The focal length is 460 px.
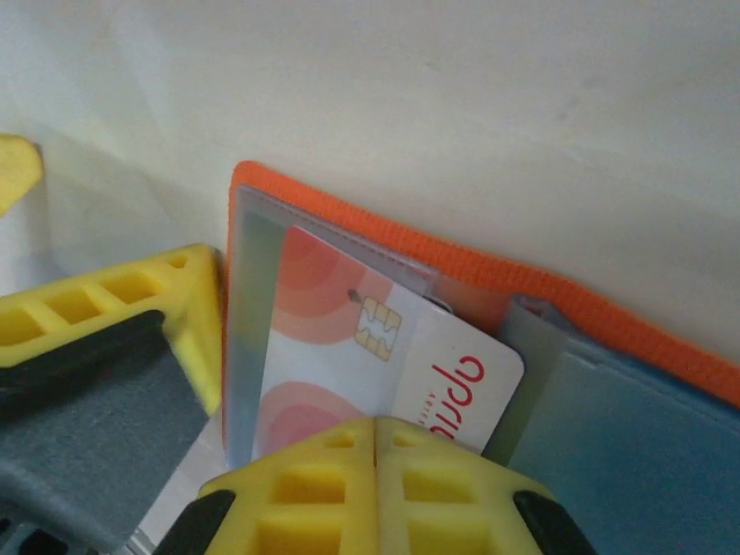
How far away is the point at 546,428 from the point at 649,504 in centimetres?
1.8

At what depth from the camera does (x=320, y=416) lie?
0.361 ft

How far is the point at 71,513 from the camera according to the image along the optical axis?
3.33 inches

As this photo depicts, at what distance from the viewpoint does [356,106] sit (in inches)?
3.39

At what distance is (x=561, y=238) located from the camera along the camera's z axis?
0.238ft

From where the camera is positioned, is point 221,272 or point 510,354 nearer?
point 510,354

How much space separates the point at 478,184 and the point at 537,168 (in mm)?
10

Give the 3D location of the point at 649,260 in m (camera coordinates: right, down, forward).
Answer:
(0.042, -0.002, 0.067)

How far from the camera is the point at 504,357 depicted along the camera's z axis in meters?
0.08

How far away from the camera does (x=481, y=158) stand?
0.08m

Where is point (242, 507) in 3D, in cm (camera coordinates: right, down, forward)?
(-1.7, 3.1, 6.0)

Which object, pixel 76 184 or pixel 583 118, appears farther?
pixel 76 184

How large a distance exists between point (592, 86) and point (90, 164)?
0.15 m

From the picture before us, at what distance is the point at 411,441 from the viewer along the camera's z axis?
0.08 m

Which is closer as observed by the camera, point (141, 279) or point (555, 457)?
point (555, 457)

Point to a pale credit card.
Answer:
(347,335)

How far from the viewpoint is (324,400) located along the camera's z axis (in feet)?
0.35

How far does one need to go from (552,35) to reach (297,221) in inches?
2.30
